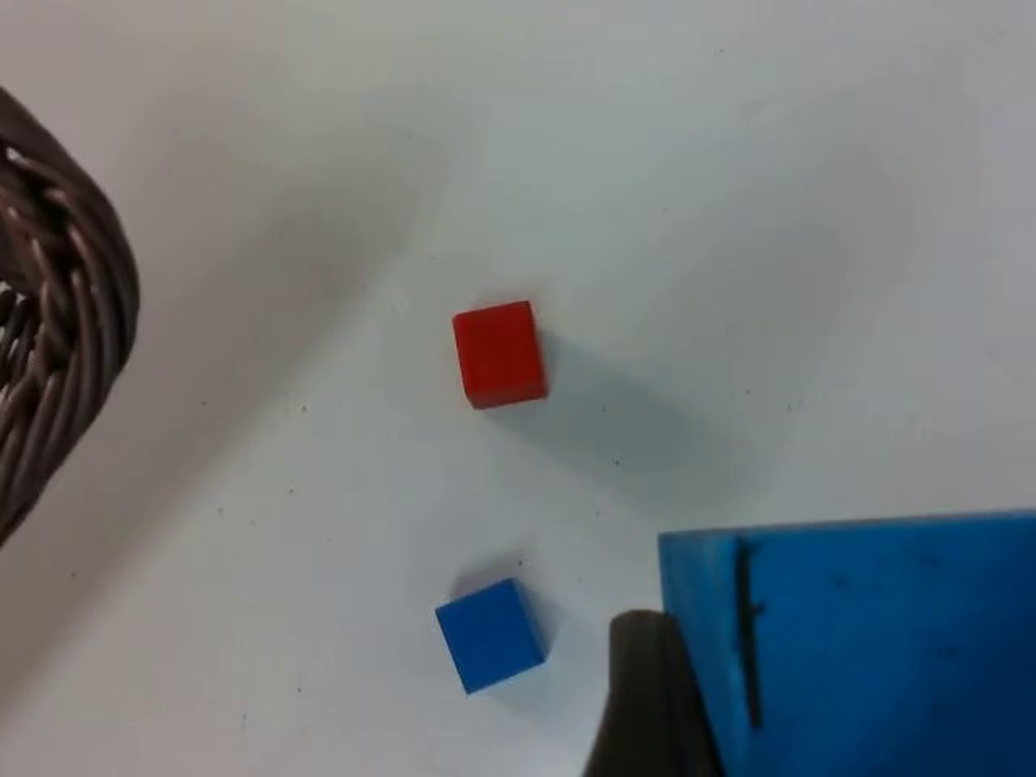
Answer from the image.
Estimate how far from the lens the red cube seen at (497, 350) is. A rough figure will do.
35 cm

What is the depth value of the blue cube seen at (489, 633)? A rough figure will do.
33 cm

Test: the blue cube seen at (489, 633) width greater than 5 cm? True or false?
false

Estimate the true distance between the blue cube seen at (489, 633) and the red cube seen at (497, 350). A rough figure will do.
10 cm

